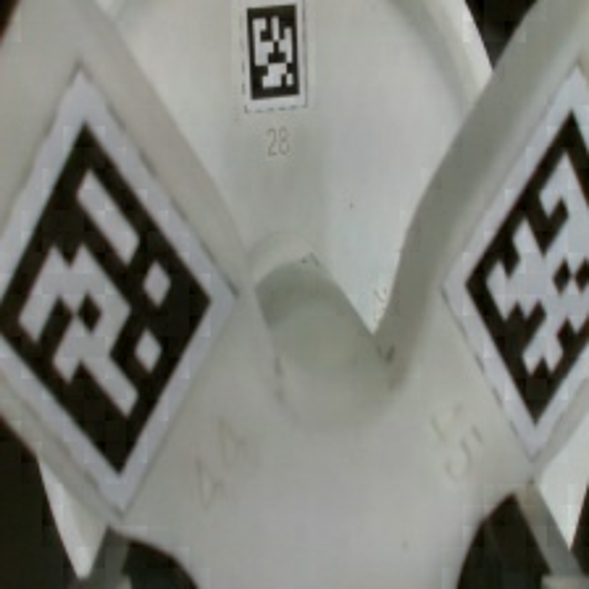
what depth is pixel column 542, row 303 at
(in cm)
5.1
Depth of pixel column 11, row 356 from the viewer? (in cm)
4.4
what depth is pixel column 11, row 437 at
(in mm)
176
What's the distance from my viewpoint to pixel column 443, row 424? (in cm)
5.4
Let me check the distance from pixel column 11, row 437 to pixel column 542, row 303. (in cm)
19.9
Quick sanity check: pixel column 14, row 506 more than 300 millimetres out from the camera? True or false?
False.
